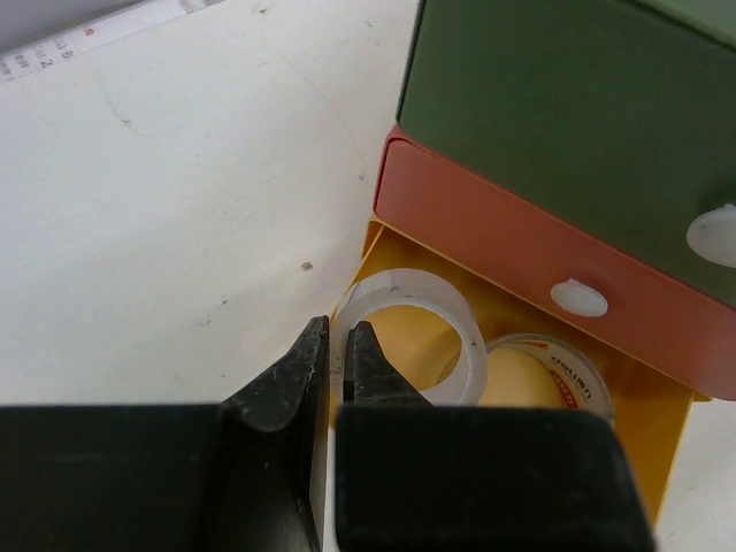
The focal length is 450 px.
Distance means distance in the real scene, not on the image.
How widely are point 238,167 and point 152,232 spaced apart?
71 mm

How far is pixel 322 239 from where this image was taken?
0.295 m

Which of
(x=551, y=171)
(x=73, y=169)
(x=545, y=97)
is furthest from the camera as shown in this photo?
(x=73, y=169)

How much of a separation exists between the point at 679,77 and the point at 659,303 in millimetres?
97

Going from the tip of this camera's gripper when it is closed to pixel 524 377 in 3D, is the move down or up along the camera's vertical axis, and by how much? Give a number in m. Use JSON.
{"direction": "down", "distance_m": 0.044}

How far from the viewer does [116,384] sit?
262 mm

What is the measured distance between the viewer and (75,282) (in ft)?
0.904

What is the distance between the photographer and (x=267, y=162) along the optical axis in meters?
0.307

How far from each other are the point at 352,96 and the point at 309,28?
67 millimetres

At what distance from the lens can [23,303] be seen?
0.886ft

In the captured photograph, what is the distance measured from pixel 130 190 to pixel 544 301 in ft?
0.852

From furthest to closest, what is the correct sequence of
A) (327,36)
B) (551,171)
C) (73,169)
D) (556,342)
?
(327,36) > (73,169) > (556,342) > (551,171)

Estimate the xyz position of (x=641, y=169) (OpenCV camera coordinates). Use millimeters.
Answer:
(71, -28, 112)

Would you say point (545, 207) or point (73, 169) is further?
point (73, 169)

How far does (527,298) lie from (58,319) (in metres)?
0.267

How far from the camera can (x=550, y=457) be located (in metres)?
0.032

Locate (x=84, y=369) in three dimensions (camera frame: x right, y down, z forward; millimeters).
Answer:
(-161, 52, 263)

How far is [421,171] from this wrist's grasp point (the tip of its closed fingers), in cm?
6.4

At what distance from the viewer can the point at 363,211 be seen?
302 millimetres

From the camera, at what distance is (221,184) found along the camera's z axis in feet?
0.984

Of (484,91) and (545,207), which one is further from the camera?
(545,207)

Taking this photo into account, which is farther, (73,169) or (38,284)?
(73,169)

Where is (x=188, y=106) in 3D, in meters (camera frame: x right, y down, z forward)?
(-0.120, -0.122, 0.313)

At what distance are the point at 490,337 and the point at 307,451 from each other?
8.37 inches

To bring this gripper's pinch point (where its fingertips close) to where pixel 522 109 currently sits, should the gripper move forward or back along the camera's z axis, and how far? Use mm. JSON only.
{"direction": "back", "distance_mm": 34}

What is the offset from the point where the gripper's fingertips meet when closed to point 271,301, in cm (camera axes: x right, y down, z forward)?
(-4.9, -0.3, 13.2)

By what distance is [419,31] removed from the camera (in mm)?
110
